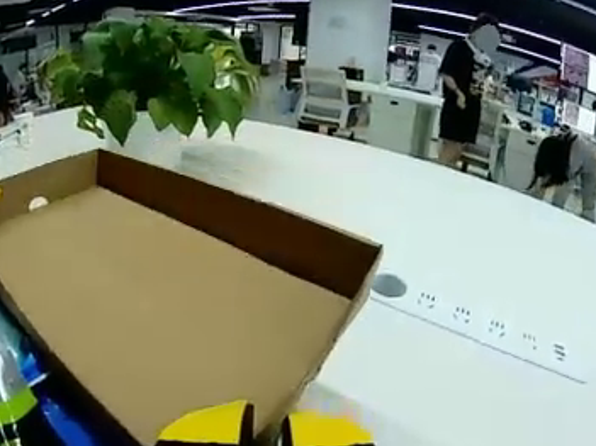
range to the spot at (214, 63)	492 mm
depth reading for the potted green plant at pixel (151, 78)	470 mm
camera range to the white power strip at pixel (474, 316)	335 mm
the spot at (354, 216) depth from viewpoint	521 mm
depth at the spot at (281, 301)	205 mm
